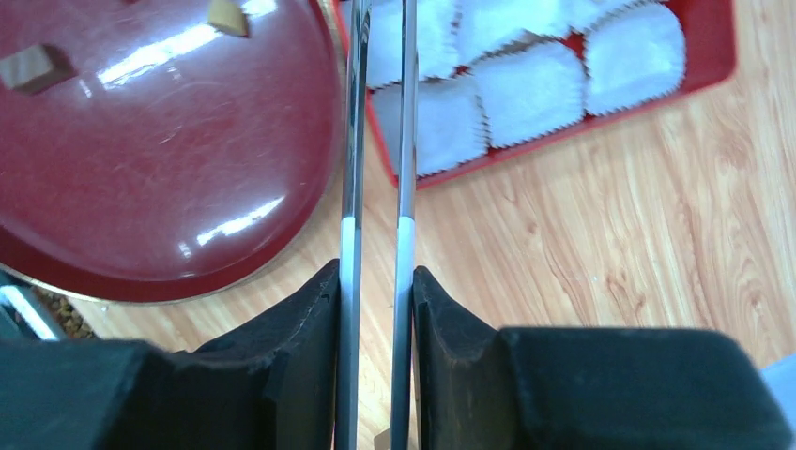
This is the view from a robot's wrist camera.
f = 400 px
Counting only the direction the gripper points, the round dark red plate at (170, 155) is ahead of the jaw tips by 14.7 cm.
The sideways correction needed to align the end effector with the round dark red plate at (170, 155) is 16.1 cm left.
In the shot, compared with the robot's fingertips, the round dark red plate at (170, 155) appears higher.
